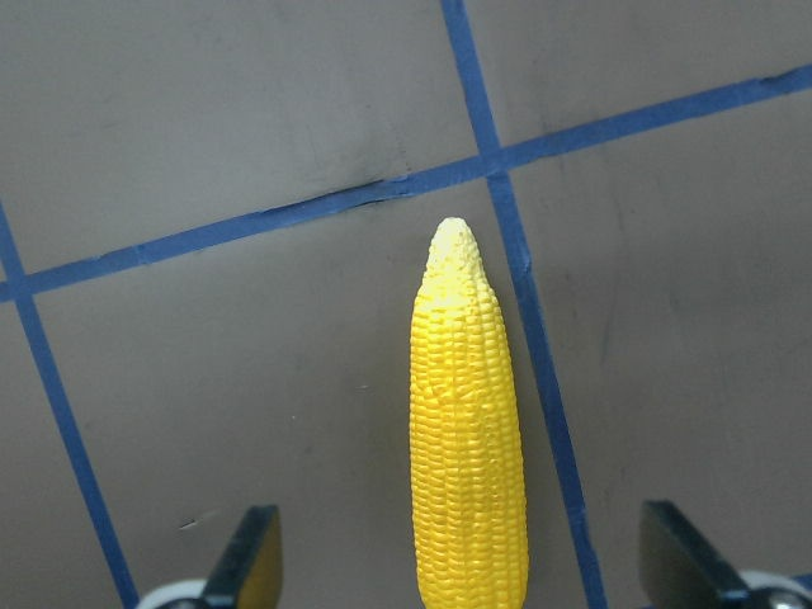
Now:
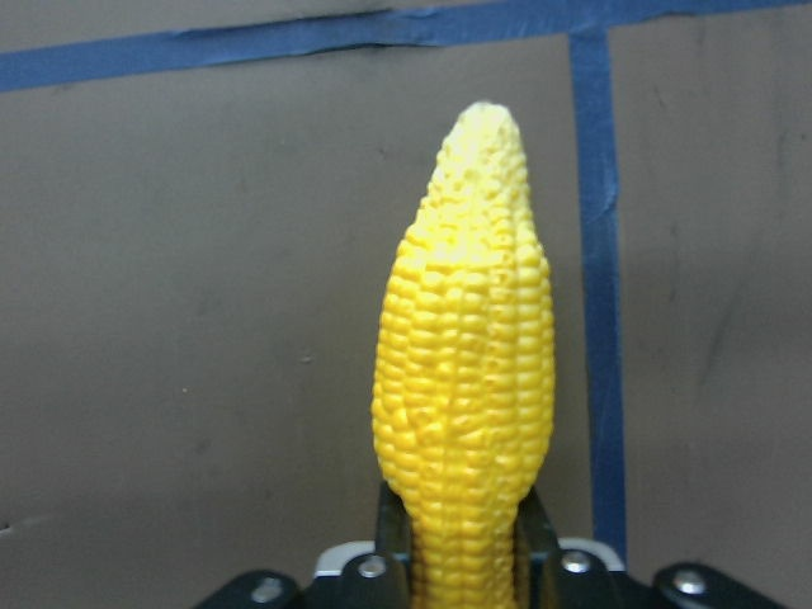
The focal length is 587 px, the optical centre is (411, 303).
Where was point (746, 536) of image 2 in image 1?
[649, 451]
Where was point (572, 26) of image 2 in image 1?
[487, 172]
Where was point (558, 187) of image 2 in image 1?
[496, 263]
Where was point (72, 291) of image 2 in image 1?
[218, 369]
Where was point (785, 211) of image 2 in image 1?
[630, 255]
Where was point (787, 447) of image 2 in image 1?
[661, 393]
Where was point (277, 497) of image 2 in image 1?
[359, 474]
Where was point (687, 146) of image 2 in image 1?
[565, 228]
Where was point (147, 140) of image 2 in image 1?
[252, 274]
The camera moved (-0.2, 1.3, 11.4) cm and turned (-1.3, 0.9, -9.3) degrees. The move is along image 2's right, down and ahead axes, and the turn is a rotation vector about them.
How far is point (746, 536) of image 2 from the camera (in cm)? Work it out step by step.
Same point in image 1: (649, 451)
Lens distortion: small
With the camera's turn undone = (649, 451) rotated by (1.3, -0.9, 9.3) degrees = (611, 471)
Shift in x = 611 - 746 = -135 px
Pixels from centre = 611 - 411 = 200 px
Depth = (focal length * move right - pixels from centre * move ahead) / shift = (587 * (-0.2) - 200 * 11.4) / (-135) = (-117.4 - 2280) / (-135) = -2397.4 / (-135) = 17.8 cm
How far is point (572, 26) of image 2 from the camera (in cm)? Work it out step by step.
Same point in image 1: (487, 172)
Lens distortion: small
With the camera's turn undone = (487, 172) rotated by (1.3, -0.9, 9.3) degrees = (499, 172)
Shift in y = 172 - 26 = 146 px
Pixels from centre = 172 - 303 = -131 px
Depth = (focal length * move down - pixels from centre * move ahead) / shift = (587 * 1.3 - (-131) * 11.4) / 146 = (763.1 - (-1493.4)) / 146 = 2256.5 / 146 = 15.5 cm
